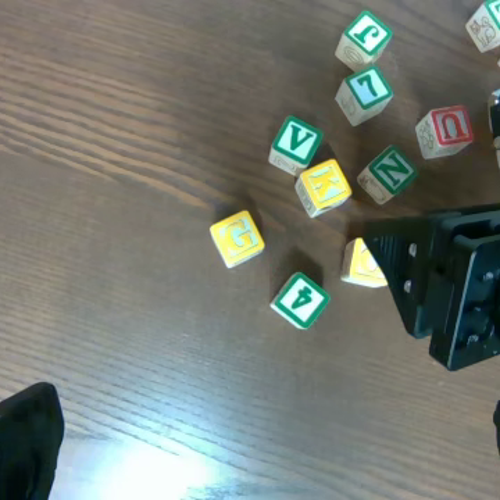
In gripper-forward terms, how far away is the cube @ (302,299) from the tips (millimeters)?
199 millimetres
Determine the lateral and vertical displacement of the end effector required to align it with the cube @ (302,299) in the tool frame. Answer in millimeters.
Right: 19 millimetres, down: 98 millimetres
